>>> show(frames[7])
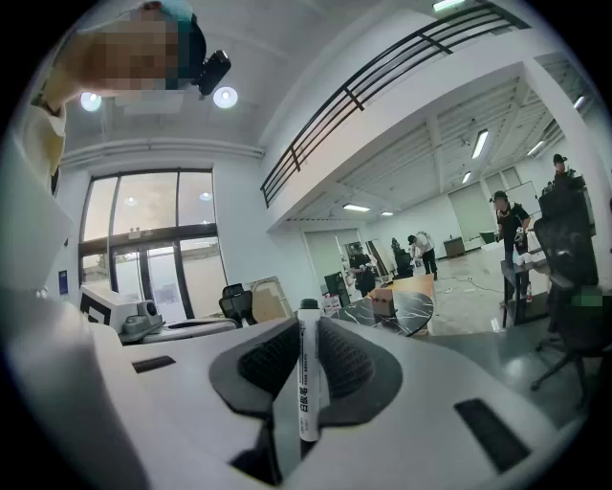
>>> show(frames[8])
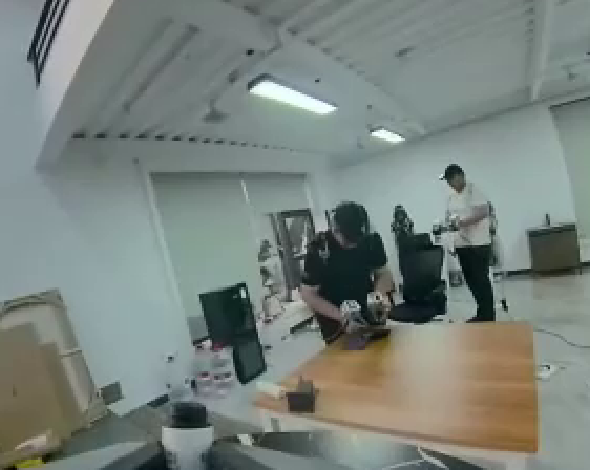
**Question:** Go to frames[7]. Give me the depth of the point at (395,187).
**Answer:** Roughly 4.01 meters

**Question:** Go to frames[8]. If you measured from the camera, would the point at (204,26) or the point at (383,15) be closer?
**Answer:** The point at (204,26)

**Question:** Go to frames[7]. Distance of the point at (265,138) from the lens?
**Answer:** Roughly 3.76 meters

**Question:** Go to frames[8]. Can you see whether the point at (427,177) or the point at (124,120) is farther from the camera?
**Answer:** The point at (427,177)

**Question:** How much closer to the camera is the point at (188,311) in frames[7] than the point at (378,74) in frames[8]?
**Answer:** 1.32 meters

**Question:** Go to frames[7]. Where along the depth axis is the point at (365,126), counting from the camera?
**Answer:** Roughly 1.57 meters

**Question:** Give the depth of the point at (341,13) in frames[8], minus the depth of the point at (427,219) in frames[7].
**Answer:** -2.59 meters

